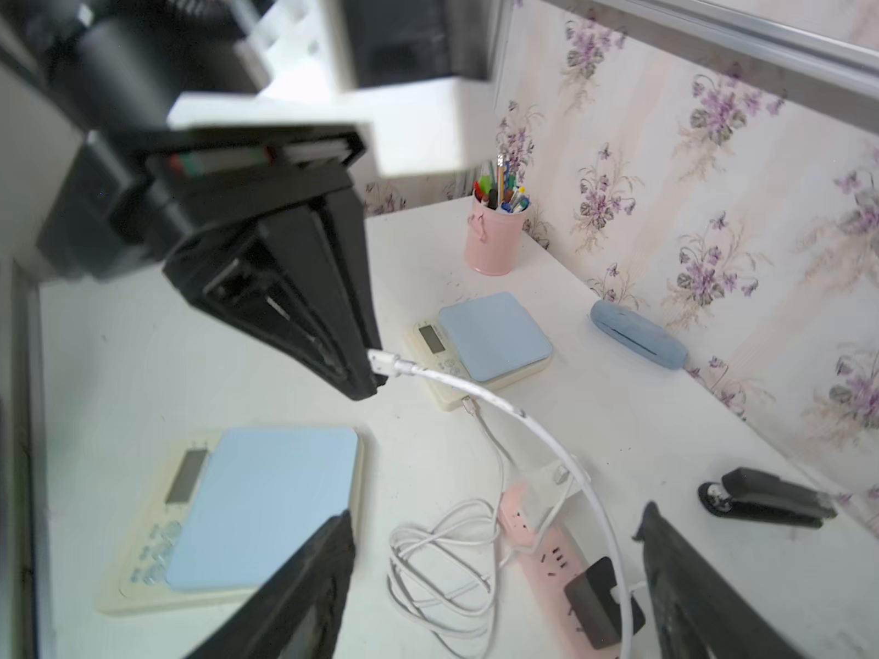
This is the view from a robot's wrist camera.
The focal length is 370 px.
Is the pink power strip at a distance of less than 0.59 meters from the tips of the gripper fingers? Reply YES or NO. Answer: YES.
distance gripper fingertips→the black stapler in m? Answer: ~0.427 meters.
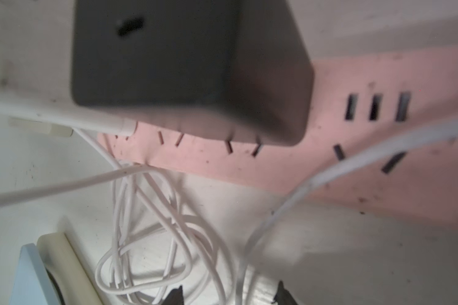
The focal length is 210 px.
Is the pink power strip at a distance of less than 0.14 meters from the tips of the gripper fingers? Reply YES or NO. Answer: YES.
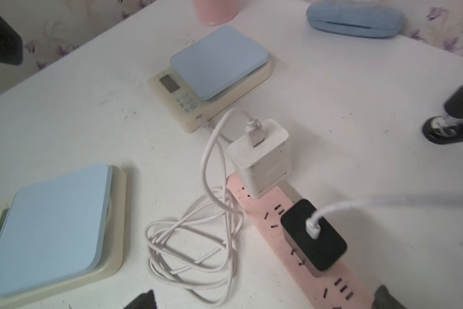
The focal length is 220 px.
Is the white charging plug near x=262, y=164 at a distance of less than 0.09 meters from the tips of the gripper fingers? Reply YES or NO. Answer: NO.
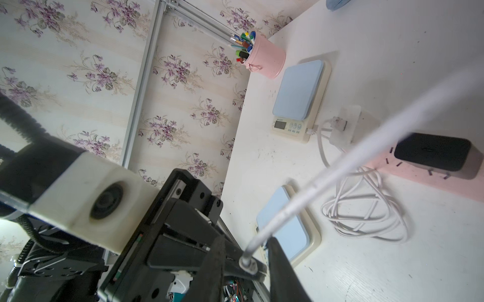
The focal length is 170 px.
Is the pink power strip at a distance of less than 0.5 meters from the tips of the gripper fingers? Reply YES or NO. Answer: YES.
